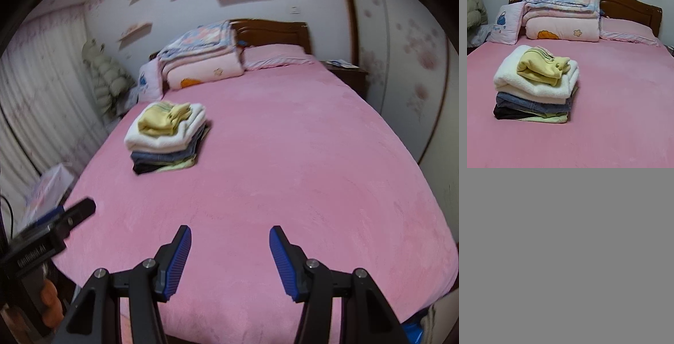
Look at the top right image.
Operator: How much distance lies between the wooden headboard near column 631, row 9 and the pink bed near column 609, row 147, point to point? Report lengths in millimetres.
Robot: 1721 millimetres.
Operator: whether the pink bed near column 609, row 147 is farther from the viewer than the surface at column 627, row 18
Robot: No.
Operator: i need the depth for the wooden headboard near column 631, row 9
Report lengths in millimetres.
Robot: 1687 millimetres.
